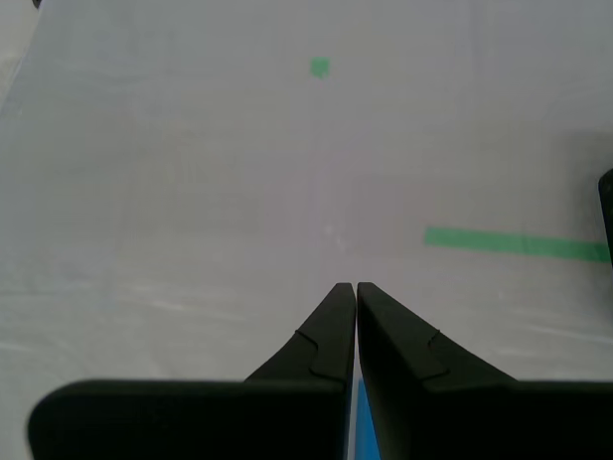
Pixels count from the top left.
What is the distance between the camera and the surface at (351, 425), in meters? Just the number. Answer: 0.290
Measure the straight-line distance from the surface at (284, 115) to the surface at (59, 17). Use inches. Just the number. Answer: 11.0
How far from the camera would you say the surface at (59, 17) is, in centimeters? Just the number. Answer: 43.5
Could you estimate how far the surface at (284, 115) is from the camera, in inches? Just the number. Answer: 15.5
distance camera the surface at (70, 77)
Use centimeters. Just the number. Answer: 40.6
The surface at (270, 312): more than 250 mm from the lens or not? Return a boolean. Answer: True
